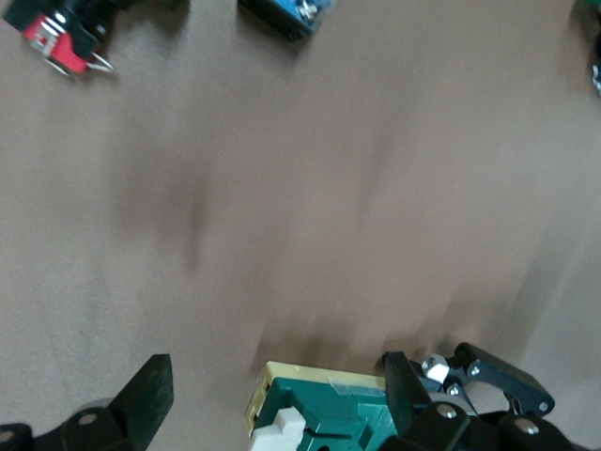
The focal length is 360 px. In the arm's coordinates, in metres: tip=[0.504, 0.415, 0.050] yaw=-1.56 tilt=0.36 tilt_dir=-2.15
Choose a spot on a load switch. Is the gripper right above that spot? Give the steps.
Load switch: at (329, 417)
Spot straight below the gripper: (255, 302)
Gap right in the image ≈ 0.030 m
Gap up in the image ≈ -0.055 m
Image right, in the arm's axes = (cos(yaw), sin(yaw)) = (cos(-1.56), sin(-1.56)) = (0.011, -1.000)
Image up, in the arm's axes = (-sin(yaw), cos(yaw)) = (1.000, 0.011)
Move = gap right · image right + gap up · image up = 0.030 · (0.011, -1.000) + (-0.055) · (1.000, 0.011) = (-0.055, -0.031) m
New position = tip + move = (0.504, 0.415) + (-0.055, -0.031) = (0.449, 0.384) m
Distance to move = √((-0.055)² + (-0.031)²) = 0.063 m
Lined up (within 0.02 m)? 0.063 ≥ 0.02, so no
